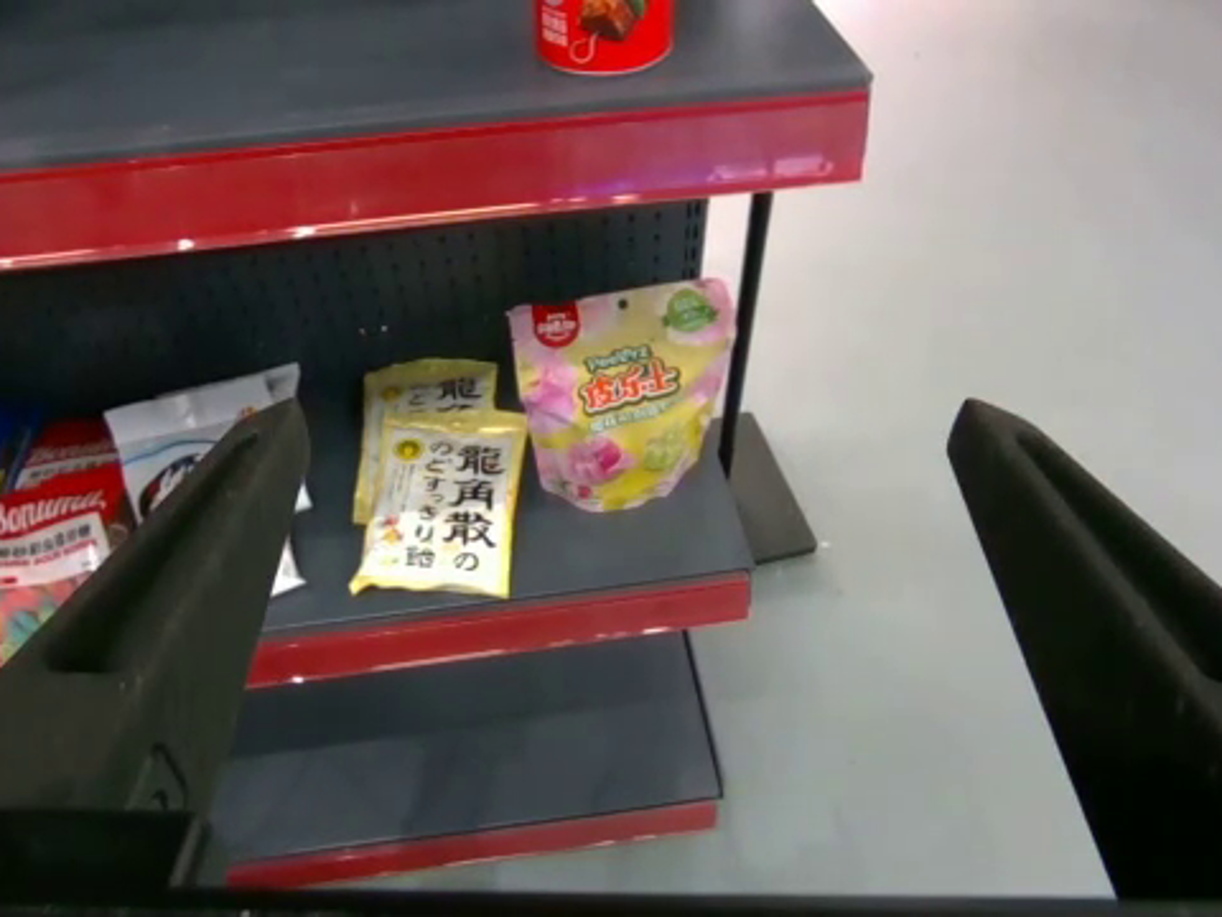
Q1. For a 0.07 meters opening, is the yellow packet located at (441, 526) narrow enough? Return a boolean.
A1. False

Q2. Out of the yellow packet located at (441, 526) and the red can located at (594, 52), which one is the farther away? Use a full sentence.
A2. Of the yellow packet located at (441, 526) and the red can located at (594, 52), the camera is farther from the yellow packet.

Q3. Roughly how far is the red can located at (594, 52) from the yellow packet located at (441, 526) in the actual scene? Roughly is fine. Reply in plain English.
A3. Straight-line distance, the red can located at (594, 52) to the yellow packet located at (441, 526): 43 centimeters.

